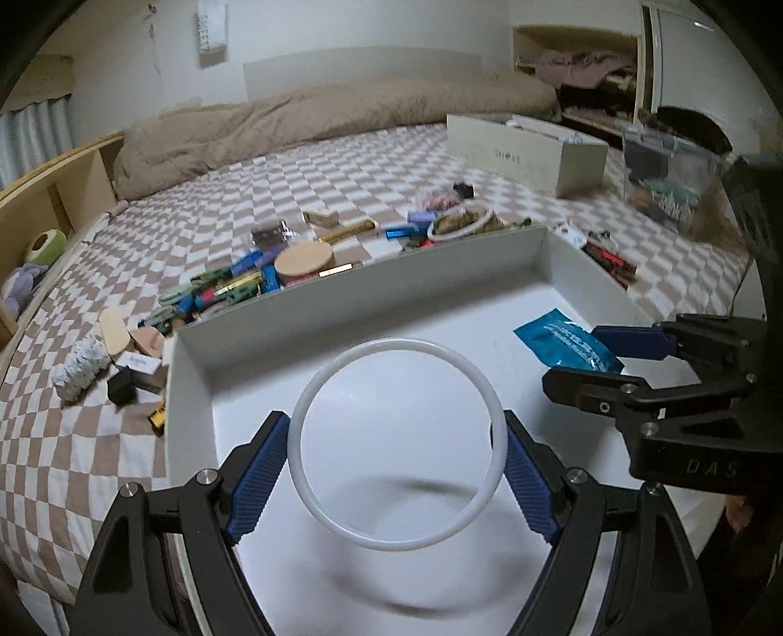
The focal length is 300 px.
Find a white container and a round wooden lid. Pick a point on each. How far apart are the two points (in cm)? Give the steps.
White container: pixel (534, 155), depth ≈ 44.2 cm
Round wooden lid: pixel (303, 259), depth ≈ 31.2 cm
Difference across the image ≈ 44.5 cm
Depth difference = 44.2 − 31.2 = 13.0 cm
Distance = √(difference across the image² + depth difference²) = √(44.5² + 13.0²) = 46.4 cm
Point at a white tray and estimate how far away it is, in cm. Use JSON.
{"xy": [395, 444], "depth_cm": 16.8}
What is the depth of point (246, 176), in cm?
64.0
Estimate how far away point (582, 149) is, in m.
0.410
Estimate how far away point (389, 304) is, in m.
0.227
